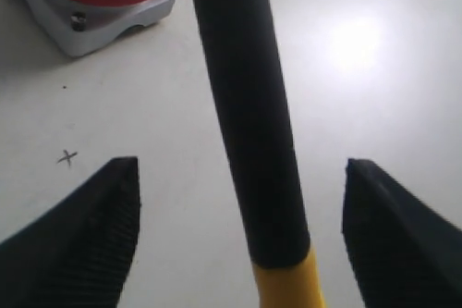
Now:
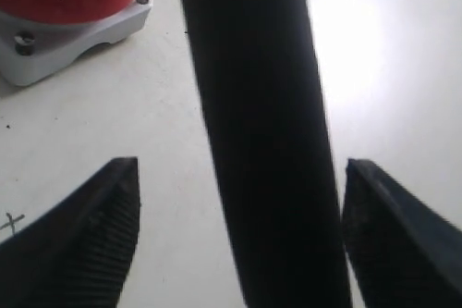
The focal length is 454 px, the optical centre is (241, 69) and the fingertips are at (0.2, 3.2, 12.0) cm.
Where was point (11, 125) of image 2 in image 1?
[67, 86]
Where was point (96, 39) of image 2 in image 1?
[132, 21]
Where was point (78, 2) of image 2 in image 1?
out of view
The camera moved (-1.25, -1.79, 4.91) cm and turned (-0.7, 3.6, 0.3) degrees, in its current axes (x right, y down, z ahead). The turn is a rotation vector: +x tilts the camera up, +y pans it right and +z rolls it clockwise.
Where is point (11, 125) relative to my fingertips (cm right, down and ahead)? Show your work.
Same point in image 1: (67, 86)
Lens distortion: small
Without the rotation = (67, 86) rotated by (0.7, -3.6, -0.3) degrees = (34, 82)
Disparity in y = 82 - 125 = -43 px
Pixels from centre = 82 - 69 = 13 px
Depth = (focal length * move down - pixels from centre * move ahead) / disparity = (454 * (-1.79) - 13 * 4.91) / (-43) = (-812.66 - 63.83) / (-43) = -876.49 / (-43) = 20.4 cm
Right of the camera = (x - centre x) * depth / focal length = (11 - 241) * 20.4 / 454 = -10.3 cm
Down from the camera = (y - centre y) * depth / focal length = (125 - 69) * 20.4 / 454 = 2.5 cm
Offset = (right, down, depth) - fingertips = (-10.3, 2.5, 20.4) - (0.2, 3.2, 12.0) = (-10.5, -0.7, 8.4) cm
Between the fingers? no
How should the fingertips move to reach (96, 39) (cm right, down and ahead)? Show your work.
Same point in image 1: (132, 21)
Lens distortion: small
Without the rotation = (132, 21) rotated by (0.7, -3.6, -0.3) degrees = (101, 15)
Disparity in y = 15 - 39 = -24 px
Pixels from centre = 15 - 69 = -54 px
Depth = (focal length * move down - pixels from centre * move ahead) / disparity = (454 * (-1.79) - (-54) * 4.91) / (-24) = (-812.66 - (-265.14)) / (-24) = -547.52 / (-24) = 22.8 cm
Right of the camera = (x - centre x) * depth / focal length = (96 - 241) * 22.8 / 454 = -7.3 cm
Down from the camera = (y - centre y) * depth / focal length = (39 - 69) * 22.8 / 454 = -1.5 cm
Offset = (right, down, depth) - fingertips = (-7.3, -1.5, 22.8) - (0.2, 3.2, 12.0) = (-7.5, -4.7, 10.8) cm
Between the fingers? no
